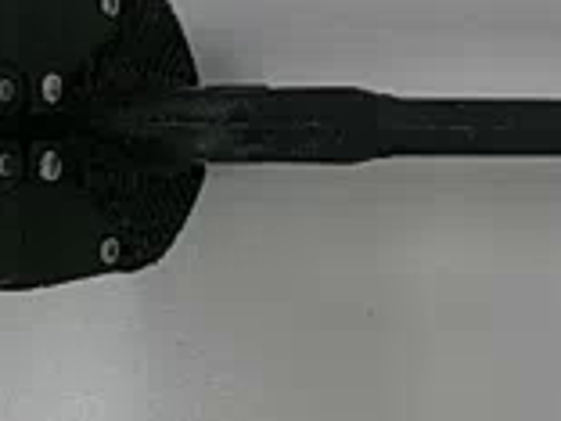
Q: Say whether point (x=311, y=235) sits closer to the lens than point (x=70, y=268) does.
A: No
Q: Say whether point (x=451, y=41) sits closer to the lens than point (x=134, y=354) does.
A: Yes
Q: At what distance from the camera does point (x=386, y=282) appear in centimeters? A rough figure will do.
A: ~20cm
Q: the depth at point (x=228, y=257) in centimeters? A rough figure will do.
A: ~20cm
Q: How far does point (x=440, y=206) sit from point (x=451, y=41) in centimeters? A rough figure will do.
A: ~4cm
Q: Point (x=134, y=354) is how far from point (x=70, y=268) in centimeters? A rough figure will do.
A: ~7cm
